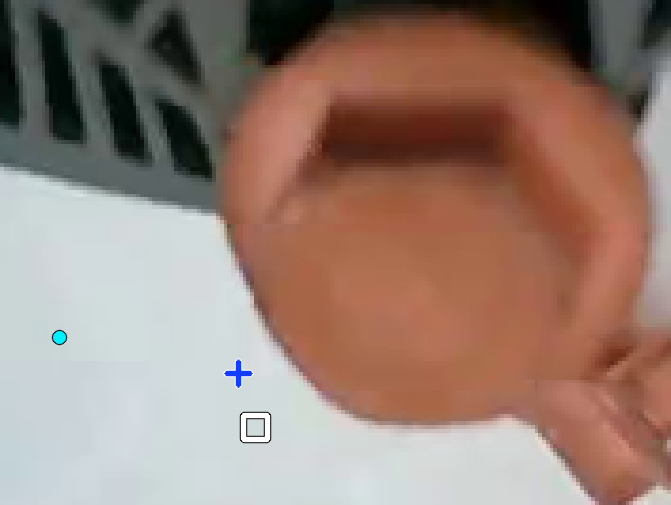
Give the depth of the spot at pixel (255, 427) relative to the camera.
~259 mm
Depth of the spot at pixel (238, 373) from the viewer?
~260 mm
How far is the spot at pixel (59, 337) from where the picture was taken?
~247 mm
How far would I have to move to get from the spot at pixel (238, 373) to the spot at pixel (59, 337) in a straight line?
~43 mm
